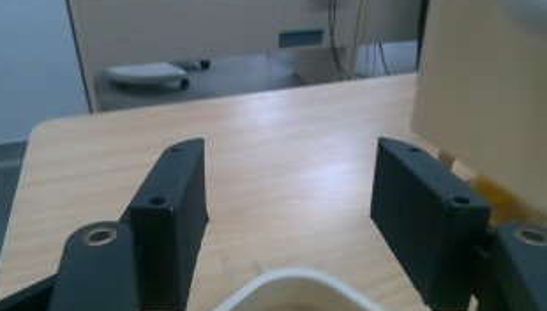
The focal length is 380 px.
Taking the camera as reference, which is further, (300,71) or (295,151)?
(300,71)

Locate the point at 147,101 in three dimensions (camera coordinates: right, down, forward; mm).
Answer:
(-638, -272, 1892)

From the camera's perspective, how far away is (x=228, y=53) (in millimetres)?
1567

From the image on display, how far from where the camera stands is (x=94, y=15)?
1297 mm

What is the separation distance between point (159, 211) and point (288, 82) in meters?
2.167

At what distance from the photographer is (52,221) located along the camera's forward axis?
29.7 centimetres

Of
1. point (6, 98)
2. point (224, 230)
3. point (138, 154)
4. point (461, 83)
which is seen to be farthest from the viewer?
point (6, 98)

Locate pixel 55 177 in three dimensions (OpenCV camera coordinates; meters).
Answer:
(-0.204, 0.021, 0.347)

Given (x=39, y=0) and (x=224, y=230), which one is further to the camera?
(x=39, y=0)

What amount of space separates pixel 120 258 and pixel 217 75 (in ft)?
7.409

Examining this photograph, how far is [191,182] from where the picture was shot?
0.084 m

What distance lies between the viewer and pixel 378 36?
180.3cm

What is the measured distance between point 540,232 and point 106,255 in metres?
0.074

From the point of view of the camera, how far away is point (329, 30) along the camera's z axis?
1.684 m

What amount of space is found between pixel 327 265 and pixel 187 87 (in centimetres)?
190.4

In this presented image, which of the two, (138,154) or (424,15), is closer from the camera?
(138,154)

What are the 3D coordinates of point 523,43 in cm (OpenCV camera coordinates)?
(13.2, -6.0, 20.9)

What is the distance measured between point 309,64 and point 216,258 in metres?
1.942

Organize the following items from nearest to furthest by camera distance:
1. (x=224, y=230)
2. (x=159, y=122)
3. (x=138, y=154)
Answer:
(x=224, y=230), (x=138, y=154), (x=159, y=122)

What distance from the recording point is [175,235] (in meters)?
0.072

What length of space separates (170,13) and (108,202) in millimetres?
1233

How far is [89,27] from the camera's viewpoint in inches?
51.65

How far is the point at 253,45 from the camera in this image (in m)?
1.584
